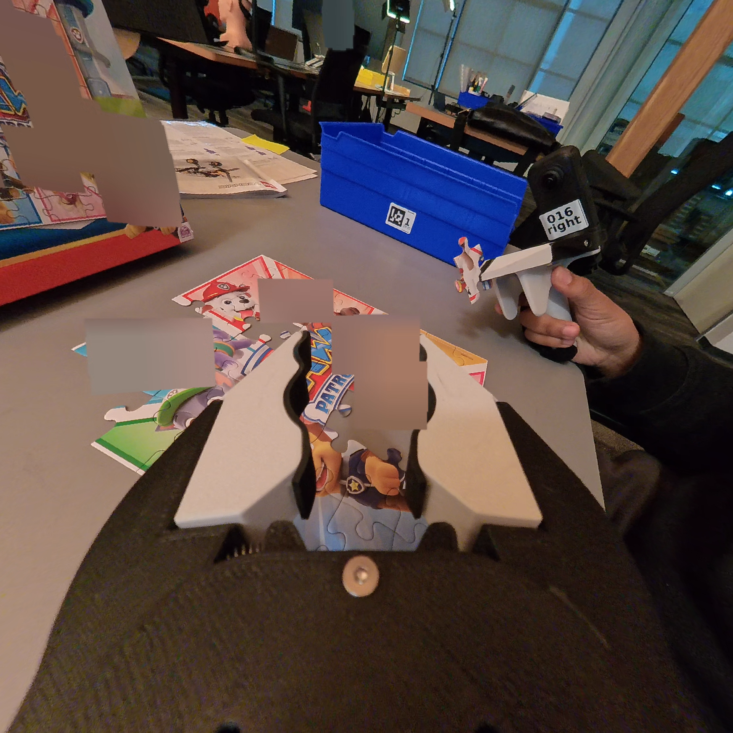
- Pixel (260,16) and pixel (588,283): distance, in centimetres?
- 543.8 cm
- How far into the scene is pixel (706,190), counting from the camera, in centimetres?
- 347.5 cm
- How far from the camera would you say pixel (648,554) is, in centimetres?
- 24.1 cm
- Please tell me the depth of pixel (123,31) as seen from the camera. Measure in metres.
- 0.269 m
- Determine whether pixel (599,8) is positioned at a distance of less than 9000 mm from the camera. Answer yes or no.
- yes
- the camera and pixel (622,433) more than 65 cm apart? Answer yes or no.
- no
